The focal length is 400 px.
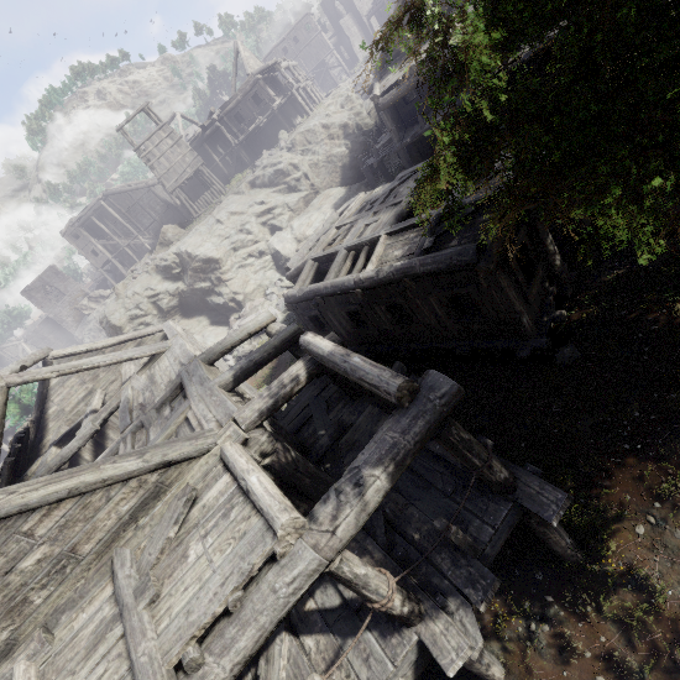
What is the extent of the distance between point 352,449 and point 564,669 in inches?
200

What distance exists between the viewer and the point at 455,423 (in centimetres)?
583

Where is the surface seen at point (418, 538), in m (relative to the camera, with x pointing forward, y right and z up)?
(6.75, 1.33, -3.40)

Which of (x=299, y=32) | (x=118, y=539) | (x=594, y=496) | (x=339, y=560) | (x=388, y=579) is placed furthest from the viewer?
(x=299, y=32)

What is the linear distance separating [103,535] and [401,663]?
4814 mm

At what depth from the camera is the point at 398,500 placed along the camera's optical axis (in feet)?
24.6

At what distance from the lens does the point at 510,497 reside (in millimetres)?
6241

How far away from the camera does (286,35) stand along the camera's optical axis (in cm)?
6046

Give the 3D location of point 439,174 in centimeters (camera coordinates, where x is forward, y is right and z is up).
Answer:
(798, 193, 323)

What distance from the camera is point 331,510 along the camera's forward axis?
509cm

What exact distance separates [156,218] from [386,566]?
52839 millimetres

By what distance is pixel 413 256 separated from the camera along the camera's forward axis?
11.5 m

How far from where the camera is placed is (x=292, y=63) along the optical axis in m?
41.3

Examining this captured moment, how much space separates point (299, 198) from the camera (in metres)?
28.3

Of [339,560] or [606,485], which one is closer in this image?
[339,560]

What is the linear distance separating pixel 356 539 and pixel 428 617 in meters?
1.80

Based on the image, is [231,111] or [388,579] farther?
[231,111]

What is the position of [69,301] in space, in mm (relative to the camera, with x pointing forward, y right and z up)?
(57231, -40372, 5790)

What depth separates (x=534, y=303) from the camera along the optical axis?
1064 cm

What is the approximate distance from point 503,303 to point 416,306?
8.68 feet

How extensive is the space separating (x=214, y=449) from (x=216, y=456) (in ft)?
0.42

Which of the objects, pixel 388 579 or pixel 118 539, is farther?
pixel 118 539

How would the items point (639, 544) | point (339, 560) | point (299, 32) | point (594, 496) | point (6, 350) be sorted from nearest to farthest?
1. point (339, 560)
2. point (639, 544)
3. point (594, 496)
4. point (299, 32)
5. point (6, 350)
